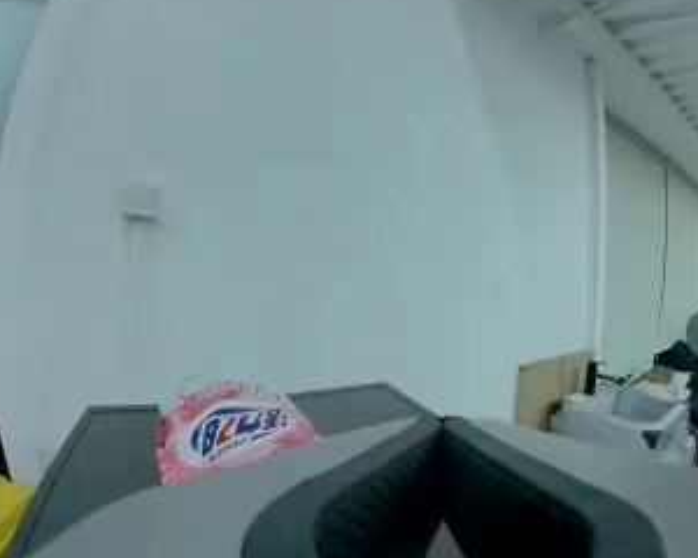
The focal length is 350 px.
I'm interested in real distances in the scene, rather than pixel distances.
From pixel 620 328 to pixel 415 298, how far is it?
1.862 m

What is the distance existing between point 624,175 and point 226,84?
2492 mm

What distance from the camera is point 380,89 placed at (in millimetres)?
1006

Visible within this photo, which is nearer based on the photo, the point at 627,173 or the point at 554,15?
the point at 554,15

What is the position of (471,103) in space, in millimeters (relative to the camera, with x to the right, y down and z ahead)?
(425, -652, 1140)

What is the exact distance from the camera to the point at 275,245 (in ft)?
3.077

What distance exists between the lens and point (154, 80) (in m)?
0.785

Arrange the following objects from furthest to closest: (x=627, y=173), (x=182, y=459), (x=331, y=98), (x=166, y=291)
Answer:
(x=627, y=173), (x=331, y=98), (x=166, y=291), (x=182, y=459)

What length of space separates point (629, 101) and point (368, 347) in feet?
7.575

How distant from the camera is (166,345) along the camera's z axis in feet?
2.801

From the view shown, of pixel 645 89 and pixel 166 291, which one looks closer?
pixel 166 291

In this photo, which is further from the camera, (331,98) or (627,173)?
(627,173)

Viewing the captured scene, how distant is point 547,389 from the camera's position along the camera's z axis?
1.368 metres

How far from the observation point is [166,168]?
0.825 meters

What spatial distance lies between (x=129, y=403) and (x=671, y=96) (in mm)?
3500

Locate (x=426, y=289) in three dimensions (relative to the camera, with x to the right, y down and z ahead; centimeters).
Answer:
(25.0, 3.6, 112.3)

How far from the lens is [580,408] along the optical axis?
122.0 centimetres

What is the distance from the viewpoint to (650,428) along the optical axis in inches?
36.96

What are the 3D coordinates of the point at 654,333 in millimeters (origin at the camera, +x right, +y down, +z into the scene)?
(2560, 527, 2255)

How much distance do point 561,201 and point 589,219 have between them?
269 mm

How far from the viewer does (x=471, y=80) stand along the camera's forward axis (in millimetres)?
1136

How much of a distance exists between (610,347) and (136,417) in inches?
97.56

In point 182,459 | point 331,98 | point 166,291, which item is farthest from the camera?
point 331,98
